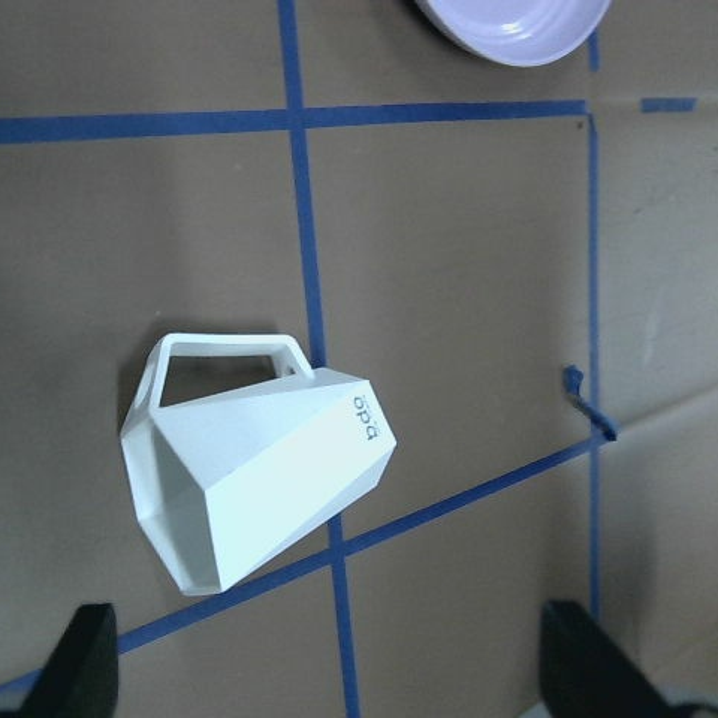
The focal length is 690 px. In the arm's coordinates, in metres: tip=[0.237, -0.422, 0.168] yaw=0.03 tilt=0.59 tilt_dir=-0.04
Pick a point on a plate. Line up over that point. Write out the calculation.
Plate: at (521, 33)
Spot straight below the gripper: (79, 443)
Offset right in the picture ≈ 0.269 m
Offset up in the picture ≈ 0.214 m
Picture right, in the arm's axes = (cos(yaw), sin(yaw)) = (cos(0.03), sin(0.03)) = (1.000, 0.030)
Picture up, in the arm's axes = (-sin(yaw), cos(yaw)) = (-0.030, 1.000)
Move = offset right × picture right + offset up × picture up = 0.269 × (1.000, 0.030) + 0.214 × (-0.030, 1.000) = (0.263, 0.222) m
Goal = tip + move = (0.237, -0.422) + (0.263, 0.222) = (0.500, -0.200) m
Distance to move = √(0.263² + 0.222²) = 0.344 m
Already lined up (within 0.02 m)? 0.344 ≥ 0.02, so no
